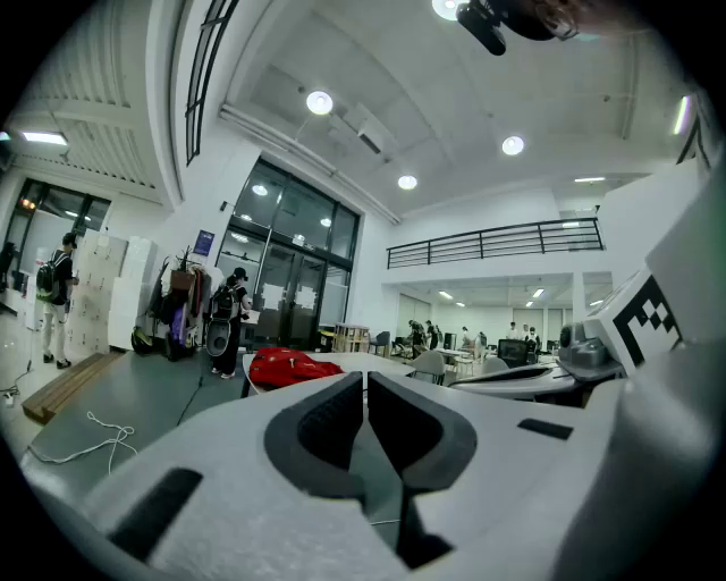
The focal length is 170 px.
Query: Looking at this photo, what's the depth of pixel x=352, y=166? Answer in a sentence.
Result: Along the camera's viewing axis, pixel x=352, y=166 is 423.1cm out.
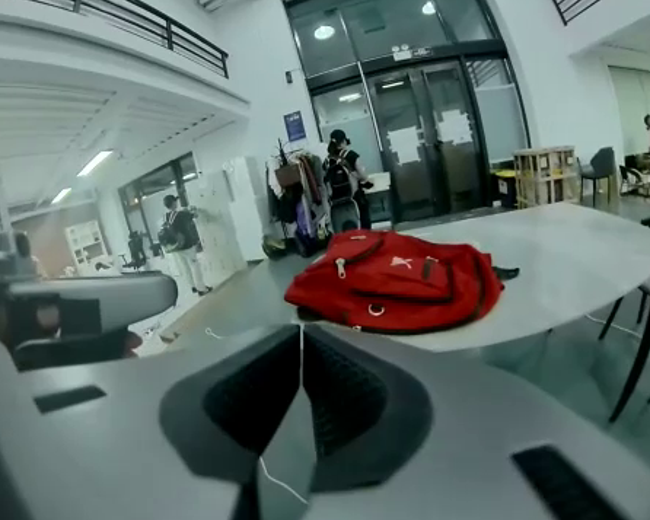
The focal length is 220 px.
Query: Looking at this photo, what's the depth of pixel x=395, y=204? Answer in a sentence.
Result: Along the camera's viewing axis, pixel x=395, y=204 is 349.0cm out.
